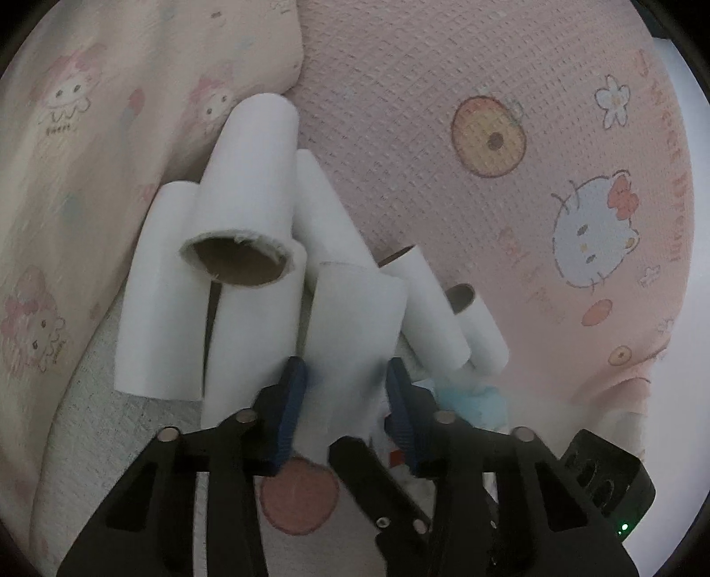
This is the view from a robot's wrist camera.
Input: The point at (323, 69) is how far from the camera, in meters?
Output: Approx. 0.141 meters
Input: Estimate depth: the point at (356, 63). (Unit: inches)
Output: Approx. 5.4 inches
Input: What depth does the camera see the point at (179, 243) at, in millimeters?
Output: Approx. 92 millimeters
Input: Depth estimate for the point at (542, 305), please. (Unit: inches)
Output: Approx. 11.5 inches
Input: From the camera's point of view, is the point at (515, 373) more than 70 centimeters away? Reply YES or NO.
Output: NO
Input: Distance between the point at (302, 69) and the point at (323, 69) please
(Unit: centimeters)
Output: Approx. 1.5 centimeters
